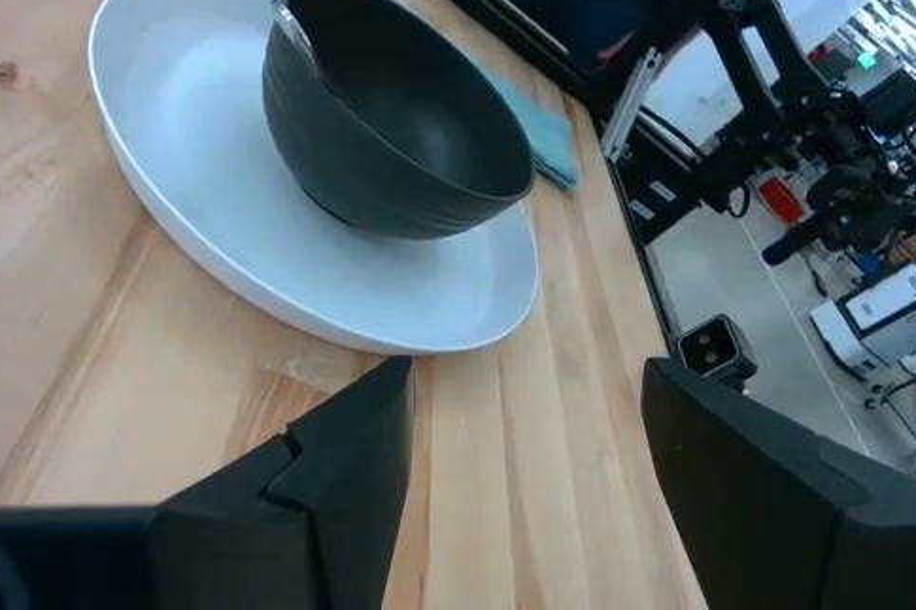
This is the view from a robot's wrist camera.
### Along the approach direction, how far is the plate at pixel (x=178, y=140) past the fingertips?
14.5 centimetres

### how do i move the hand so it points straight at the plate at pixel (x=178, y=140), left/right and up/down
Left: 12.7 centimetres, up: 2.4 centimetres

